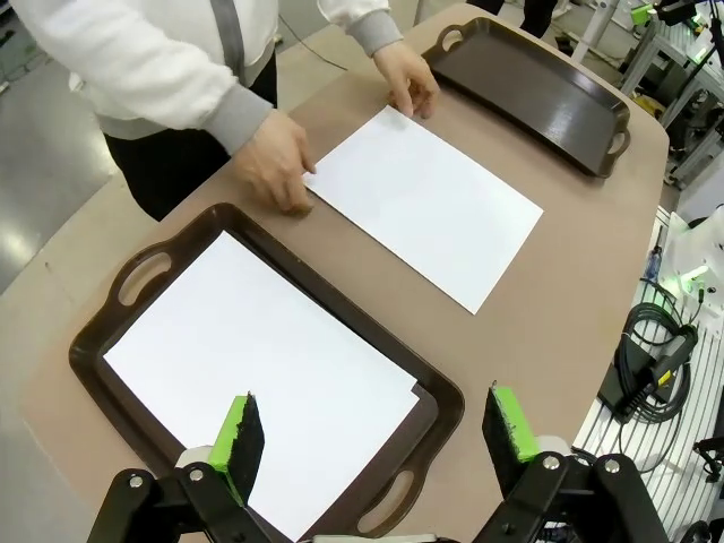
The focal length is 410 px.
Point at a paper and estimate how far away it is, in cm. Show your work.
Position in the image: (423, 198)
Endpoints: (347, 140), (509, 263)
Span in the image = sqrt((509 - 347)^2 + (263 - 140)^2) = 203 px
True span ≈ 29.1 cm
Distance = focal length * true span / span in the image = 410 * 29.1 / 203 = 58.8 cm
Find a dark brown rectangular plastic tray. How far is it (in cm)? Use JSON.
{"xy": [496, 67], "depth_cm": 70.1}
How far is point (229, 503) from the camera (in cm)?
7.9
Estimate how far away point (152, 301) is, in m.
0.450
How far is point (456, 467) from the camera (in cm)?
41.0
